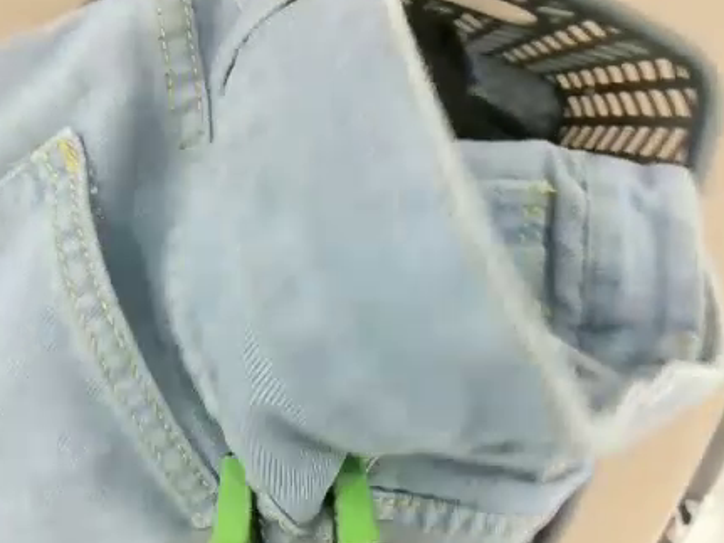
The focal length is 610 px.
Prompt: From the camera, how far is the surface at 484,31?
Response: 258 mm or so.

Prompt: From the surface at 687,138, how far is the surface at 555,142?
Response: Roughly 111 mm in a straight line.

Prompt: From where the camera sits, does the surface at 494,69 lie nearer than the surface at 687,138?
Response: Nope

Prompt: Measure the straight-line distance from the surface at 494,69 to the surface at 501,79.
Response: The distance is about 6 mm.

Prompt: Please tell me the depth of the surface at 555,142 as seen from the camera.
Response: 317 mm.

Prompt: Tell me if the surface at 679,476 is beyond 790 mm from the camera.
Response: Nope

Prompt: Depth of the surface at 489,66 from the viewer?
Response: Its depth is about 302 mm.

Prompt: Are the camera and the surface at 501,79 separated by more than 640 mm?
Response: Nope

